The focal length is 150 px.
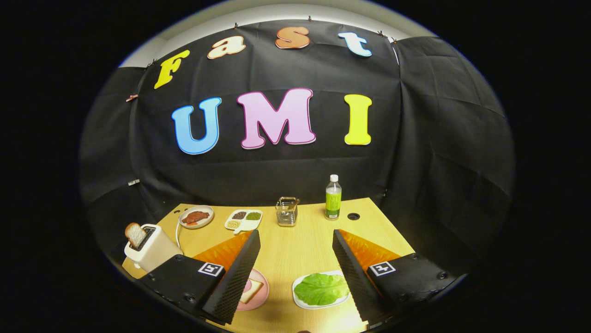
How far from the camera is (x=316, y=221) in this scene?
622 mm

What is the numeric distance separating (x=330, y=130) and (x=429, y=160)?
62.9cm

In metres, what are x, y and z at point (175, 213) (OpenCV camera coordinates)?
(-0.773, 0.293, 0.665)

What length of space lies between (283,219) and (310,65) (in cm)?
87.2

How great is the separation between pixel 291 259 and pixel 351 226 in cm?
28.6

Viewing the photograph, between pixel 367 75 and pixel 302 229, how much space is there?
99.4 cm

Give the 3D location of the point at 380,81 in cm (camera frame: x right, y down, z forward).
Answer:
(48.7, -63.6, 65.8)

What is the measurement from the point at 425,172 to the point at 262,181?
0.960 metres

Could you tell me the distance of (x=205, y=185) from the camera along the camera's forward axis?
0.773 meters

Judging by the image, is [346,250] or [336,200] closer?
[346,250]

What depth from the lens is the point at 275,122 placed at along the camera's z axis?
0.694m

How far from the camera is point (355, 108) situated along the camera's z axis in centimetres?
71.2

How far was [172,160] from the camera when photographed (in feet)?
2.280

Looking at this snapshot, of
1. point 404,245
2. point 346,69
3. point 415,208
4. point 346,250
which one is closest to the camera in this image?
point 346,250

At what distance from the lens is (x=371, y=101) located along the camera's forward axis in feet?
2.312

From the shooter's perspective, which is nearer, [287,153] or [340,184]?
[287,153]

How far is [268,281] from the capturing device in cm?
31.7

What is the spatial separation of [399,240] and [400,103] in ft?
2.950

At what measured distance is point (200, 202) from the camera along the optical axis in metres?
0.813

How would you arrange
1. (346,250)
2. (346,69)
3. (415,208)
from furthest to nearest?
(415,208), (346,69), (346,250)

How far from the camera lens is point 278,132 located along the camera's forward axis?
71.4 cm

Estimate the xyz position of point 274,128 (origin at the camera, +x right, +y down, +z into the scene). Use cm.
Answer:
(-12.4, -24.8, 70.4)
